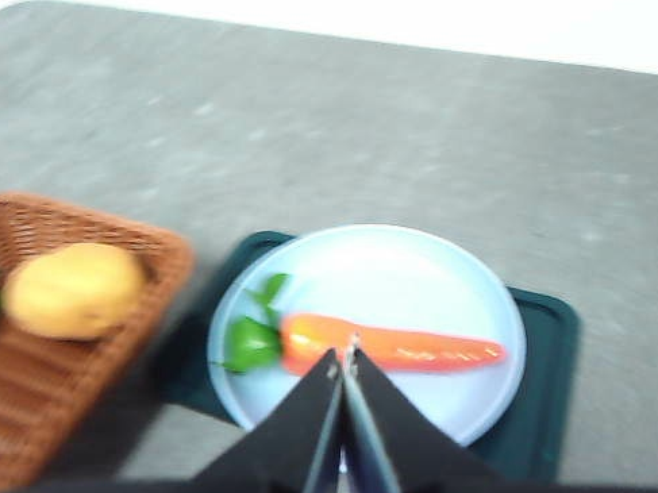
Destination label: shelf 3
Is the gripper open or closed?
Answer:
The gripper looks closed, with its tips together.
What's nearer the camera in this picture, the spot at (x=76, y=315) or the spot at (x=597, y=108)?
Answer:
The spot at (x=76, y=315)
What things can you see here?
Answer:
There is an orange carrot with a green top on a pale plate, a dark green tray under the plate, and a brown woven basket with a yellow object in it.
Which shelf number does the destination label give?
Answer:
Shelf 3
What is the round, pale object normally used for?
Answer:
It is normally used for holding or serving food.
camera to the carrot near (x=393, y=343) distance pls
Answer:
38.2 cm
